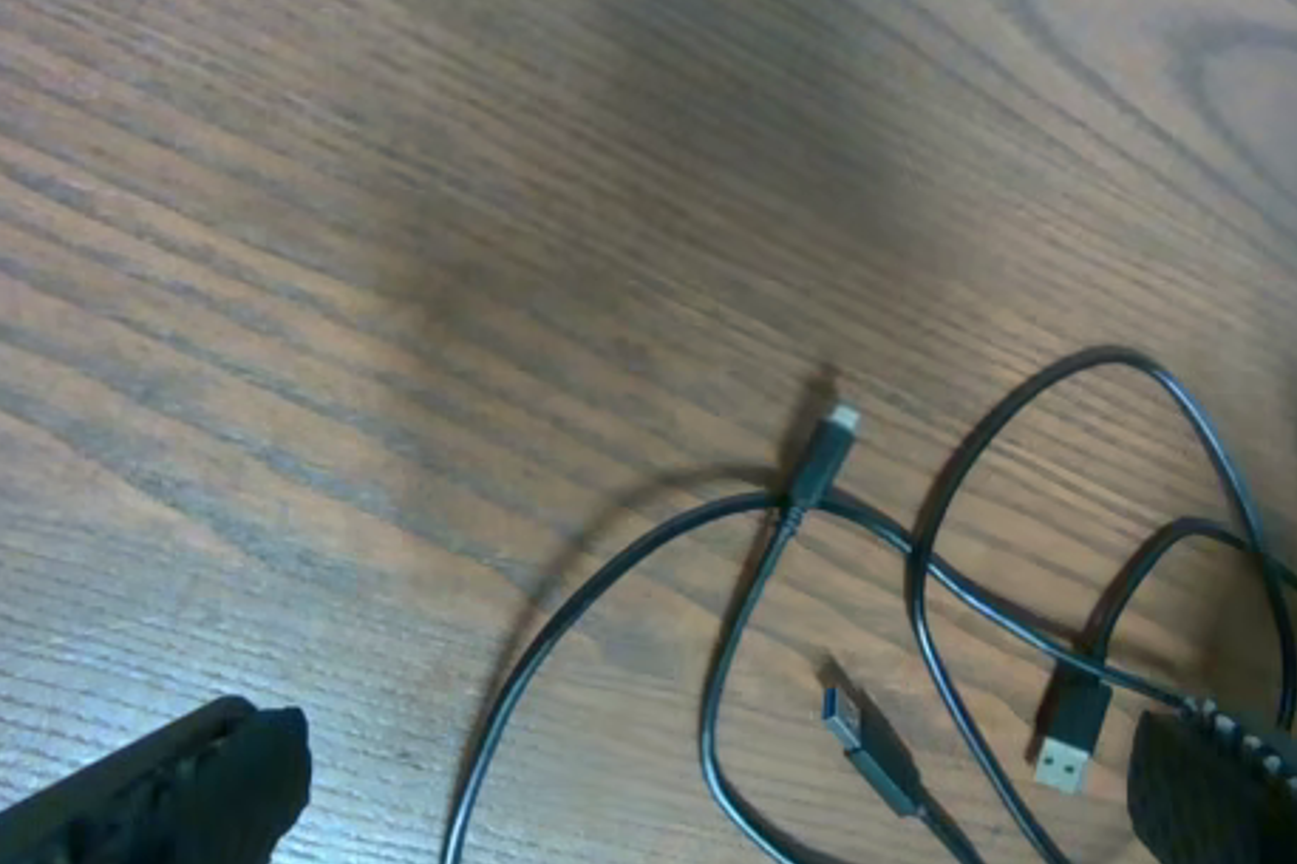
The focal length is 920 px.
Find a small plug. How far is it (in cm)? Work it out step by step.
Pixel: (1080, 695)
Edge pixels: (1053, 785), (1086, 674)
Size in pixels = √((1086 − 1053)² + (785 − 674)²) = 116 px
Real size ≈ 3.5 cm
Distance = focal length × real size ÷ size in pixels = 920 × 3.5 ÷ 116 = 27.8 cm
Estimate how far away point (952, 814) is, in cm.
26.4
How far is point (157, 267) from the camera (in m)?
0.208
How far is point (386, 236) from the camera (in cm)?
22.5
